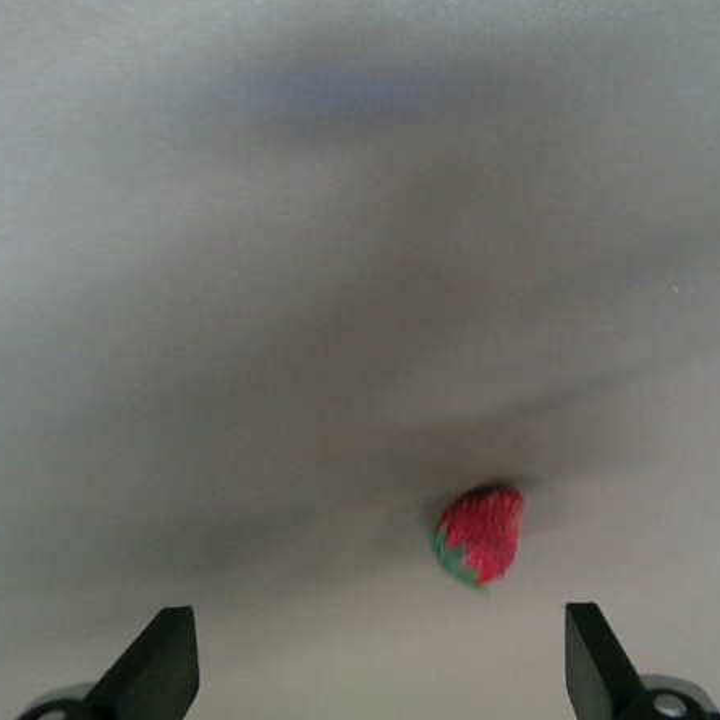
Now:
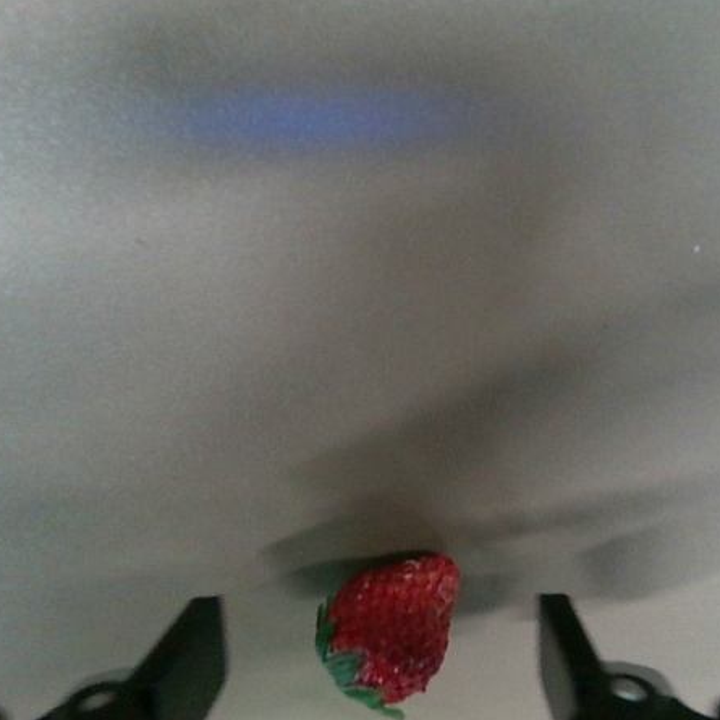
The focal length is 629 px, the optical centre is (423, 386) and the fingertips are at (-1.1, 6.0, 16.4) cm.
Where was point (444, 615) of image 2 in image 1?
[515, 526]
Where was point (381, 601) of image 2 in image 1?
[473, 517]
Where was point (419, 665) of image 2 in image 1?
[501, 557]
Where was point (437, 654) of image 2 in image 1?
[512, 551]
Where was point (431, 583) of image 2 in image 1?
[506, 505]
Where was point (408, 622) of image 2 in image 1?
[493, 530]
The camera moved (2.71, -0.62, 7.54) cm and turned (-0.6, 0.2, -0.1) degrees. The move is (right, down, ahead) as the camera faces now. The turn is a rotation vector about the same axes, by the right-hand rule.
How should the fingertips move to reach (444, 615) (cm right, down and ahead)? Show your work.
In image 1: (515, 526)
Lens distortion: small
Corrected for the turn = (515, 526) rotated by (0.6, -0.2, 0.1) degrees = (512, 519)
Parallax in y = 519 - 615 = -96 px
Pixels from centre = 519 - 386 = 133 px
Depth = (focal length * move down - pixels from centre * move ahead) / parallax = (629 * (-0.62) - 133 * 7.54) / (-96) = (-389.98 - 1002.82) / (-96) = -1392.8 / (-96) = 14.5 cm
Right of the camera = (x - centre x) * depth / focal length = (444 - 423) * 14.5 / 629 = 0.5 cm
Down from the camera = (y - centre y) * depth / focal length = (615 - 386) * 14.5 / 629 = 5.3 cm
From the fingertips = (right, down, depth) - fingertips = (0.5, 5.3, 14.5) - (-1.1, 6.0, 16.4) = (1.6, -0.7, -1.9) cm
Is that point where the fingertips would close? yes
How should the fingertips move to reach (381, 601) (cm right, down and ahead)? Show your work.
In image 1: (473, 517)
Lens distortion: small
Corrected for the turn = (473, 517) rotated by (0.6, -0.2, 0.1) degrees = (470, 510)
Parallax in y = 510 - 601 = -91 px
Pixels from centre = 510 - 386 = 124 px
Depth = (focal length * move down - pixels from centre * move ahead) / parallax = (629 * (-0.62) - 124 * 7.54) / (-91) = (-389.98 - 934.96) / (-91) = -1324.94 / (-91) = 14.6 cm
Right of the camera = (x - centre x) * depth / focal length = (381 - 423) * 14.6 / 629 = -1.0 cm
Down from the camera = (y - centre y) * depth / focal length = (601 - 386) * 14.6 / 629 = 5.0 cm
From the fingertips = (right, down, depth) - fingertips = (-1.0, 5.0, 14.6) - (-1.1, 6.0, 16.4) = (0.1, -1.0, -1.8) cm
Is that point where the fingertips would close? maybe
